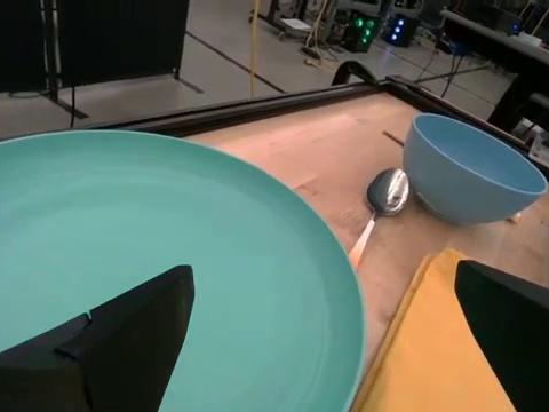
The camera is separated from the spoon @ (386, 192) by 15 inches.
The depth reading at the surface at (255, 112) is 19 inches.
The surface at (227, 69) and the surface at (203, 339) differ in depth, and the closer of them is the surface at (203, 339).
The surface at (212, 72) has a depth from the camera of 121 inches.
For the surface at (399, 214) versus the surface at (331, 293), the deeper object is the surface at (399, 214).
